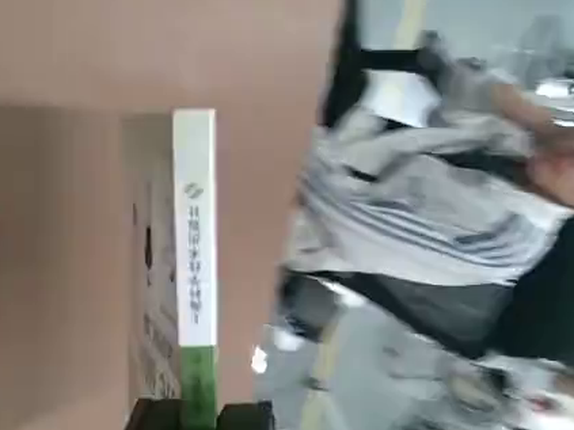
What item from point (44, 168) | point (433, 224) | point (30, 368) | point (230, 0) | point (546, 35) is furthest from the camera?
point (546, 35)

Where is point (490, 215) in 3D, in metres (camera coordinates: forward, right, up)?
(1.158, 0.427, -0.003)

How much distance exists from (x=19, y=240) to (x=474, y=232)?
0.989 metres

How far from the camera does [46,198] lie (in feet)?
1.219

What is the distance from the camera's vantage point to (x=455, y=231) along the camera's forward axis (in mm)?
1163

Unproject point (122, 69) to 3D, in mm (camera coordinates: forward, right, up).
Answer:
(401, -126, 111)

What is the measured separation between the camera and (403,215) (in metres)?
1.183

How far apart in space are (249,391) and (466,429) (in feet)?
14.861

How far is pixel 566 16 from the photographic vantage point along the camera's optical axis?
4.983 meters

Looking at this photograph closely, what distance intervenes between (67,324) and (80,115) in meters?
0.171

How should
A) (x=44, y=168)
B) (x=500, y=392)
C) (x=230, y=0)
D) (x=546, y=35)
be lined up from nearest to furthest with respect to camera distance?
1. (x=44, y=168)
2. (x=230, y=0)
3. (x=500, y=392)
4. (x=546, y=35)

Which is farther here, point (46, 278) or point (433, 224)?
point (433, 224)

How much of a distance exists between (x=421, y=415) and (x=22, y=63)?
501.2 cm

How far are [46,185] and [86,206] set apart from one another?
1.62 inches

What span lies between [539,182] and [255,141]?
0.796 m

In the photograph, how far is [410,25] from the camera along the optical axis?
328.1cm

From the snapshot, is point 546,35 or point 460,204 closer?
point 460,204

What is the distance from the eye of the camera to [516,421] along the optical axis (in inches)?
188.65

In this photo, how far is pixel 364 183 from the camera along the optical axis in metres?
1.216

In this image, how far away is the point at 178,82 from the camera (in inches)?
17.91

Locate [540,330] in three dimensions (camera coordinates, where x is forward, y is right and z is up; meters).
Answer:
(1.237, 0.578, -0.266)

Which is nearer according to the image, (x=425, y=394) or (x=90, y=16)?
(x=90, y=16)

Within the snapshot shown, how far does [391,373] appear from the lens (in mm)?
4439
